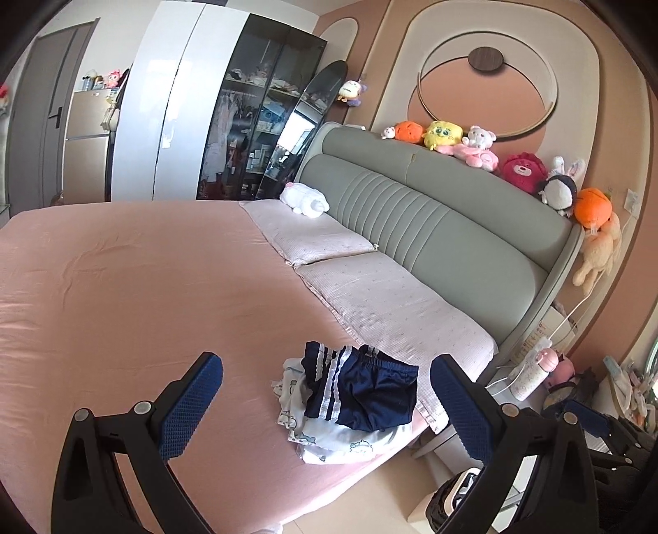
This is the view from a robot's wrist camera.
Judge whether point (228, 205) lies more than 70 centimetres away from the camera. Yes.
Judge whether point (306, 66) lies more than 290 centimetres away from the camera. No.
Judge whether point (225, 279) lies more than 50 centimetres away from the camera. Yes.
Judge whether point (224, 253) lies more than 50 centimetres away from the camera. Yes.
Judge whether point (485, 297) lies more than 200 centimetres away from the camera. No.
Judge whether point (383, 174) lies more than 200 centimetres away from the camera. No.
